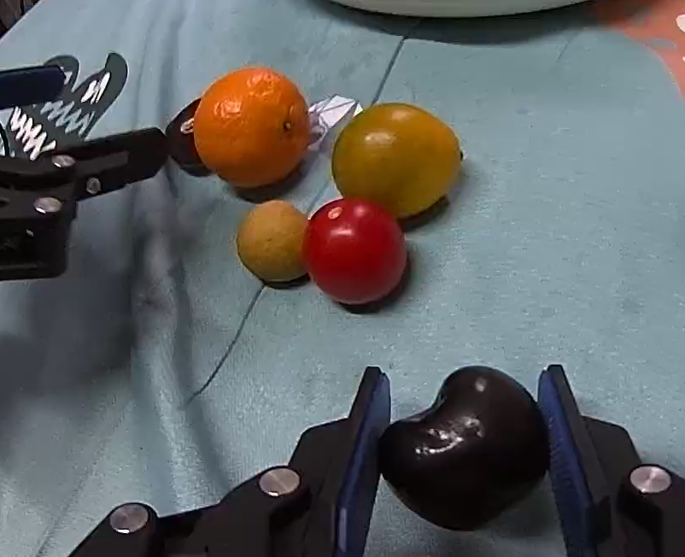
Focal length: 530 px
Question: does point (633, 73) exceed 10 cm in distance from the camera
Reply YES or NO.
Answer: YES

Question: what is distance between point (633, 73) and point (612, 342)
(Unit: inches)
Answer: approx. 4.9 in

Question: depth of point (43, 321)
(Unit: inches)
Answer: approx. 8.2 in

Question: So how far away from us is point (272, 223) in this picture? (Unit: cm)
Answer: approx. 16.9 cm

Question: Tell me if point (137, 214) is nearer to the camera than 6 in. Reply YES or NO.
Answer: NO

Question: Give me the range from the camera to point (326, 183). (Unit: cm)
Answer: approx. 20.1 cm

